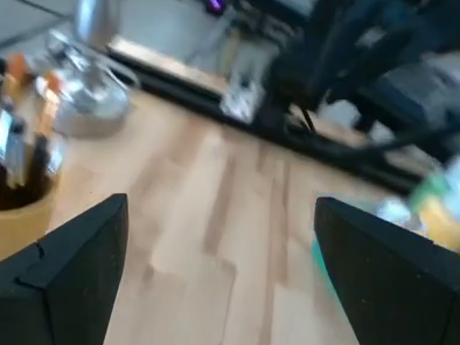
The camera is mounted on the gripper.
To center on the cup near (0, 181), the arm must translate left.
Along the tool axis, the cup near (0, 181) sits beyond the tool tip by 16.6 cm.
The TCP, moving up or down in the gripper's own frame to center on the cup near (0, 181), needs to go 7.0 cm down.
